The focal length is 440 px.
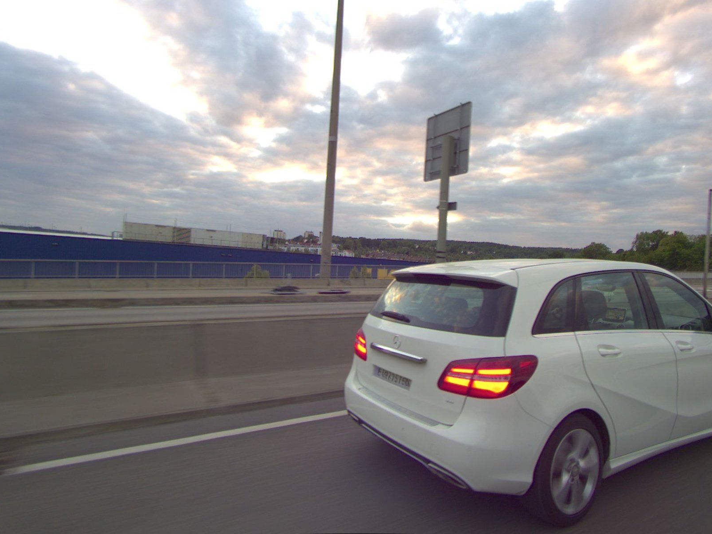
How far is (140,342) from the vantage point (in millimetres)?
4649

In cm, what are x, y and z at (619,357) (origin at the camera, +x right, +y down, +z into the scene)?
(171, 56, 281)

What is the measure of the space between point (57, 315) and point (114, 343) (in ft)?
23.9

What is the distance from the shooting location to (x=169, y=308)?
12.4 meters

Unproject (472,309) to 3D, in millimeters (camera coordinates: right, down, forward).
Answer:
(646, 225, 2420)

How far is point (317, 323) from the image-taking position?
2059mm

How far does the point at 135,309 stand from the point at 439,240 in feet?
41.0

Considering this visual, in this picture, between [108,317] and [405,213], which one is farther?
[108,317]

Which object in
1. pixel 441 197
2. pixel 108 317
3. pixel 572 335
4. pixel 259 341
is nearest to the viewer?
pixel 572 335

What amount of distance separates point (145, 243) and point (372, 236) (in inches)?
2147

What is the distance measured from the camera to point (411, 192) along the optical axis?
233 centimetres

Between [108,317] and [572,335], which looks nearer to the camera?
[572,335]

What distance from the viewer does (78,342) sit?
443cm

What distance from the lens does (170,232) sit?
63986 mm

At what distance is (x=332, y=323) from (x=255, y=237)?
7058 cm

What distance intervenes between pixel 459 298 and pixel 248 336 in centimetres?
347

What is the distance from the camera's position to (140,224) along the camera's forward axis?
6193cm

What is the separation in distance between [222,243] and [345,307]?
226ft

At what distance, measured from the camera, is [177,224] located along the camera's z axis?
6317 centimetres

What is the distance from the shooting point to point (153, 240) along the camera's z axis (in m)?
62.9

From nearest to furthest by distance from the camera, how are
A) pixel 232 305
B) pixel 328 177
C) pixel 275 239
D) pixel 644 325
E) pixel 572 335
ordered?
pixel 572 335 → pixel 644 325 → pixel 232 305 → pixel 328 177 → pixel 275 239

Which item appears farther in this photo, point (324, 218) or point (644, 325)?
point (324, 218)

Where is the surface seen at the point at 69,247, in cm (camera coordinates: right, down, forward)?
(-3061, -200, 4727)
